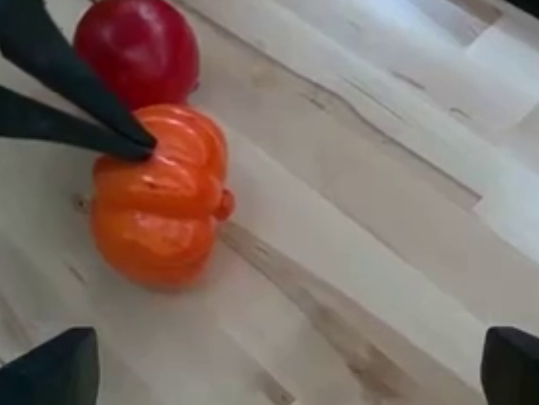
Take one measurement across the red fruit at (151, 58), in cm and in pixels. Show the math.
True size ≈ 6.7 cm
Edges: (95, 2), (187, 94)
Size in the image = √((187 − 95)² + (94 − 2)²) = 130 px
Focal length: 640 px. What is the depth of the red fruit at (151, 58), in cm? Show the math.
Depth = focal length × true size / size in the image = 640 × 6.7 / 130 = 33.0 cm
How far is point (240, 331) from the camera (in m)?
0.31
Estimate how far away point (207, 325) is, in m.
0.31
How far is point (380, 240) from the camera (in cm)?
32.6
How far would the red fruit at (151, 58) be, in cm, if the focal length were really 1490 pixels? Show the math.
Depth = focal length × true size / size in the image = 1490 × 6.7 / 130 = 76.8 cm
